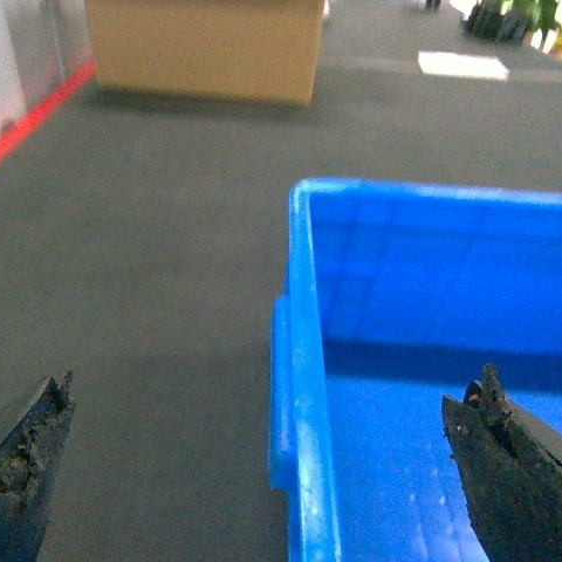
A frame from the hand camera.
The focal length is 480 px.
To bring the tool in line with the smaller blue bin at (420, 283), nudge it right.
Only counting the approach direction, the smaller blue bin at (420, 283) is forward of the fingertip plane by 0.266 meters.
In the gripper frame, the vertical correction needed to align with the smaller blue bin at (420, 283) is 0.123 meters down.
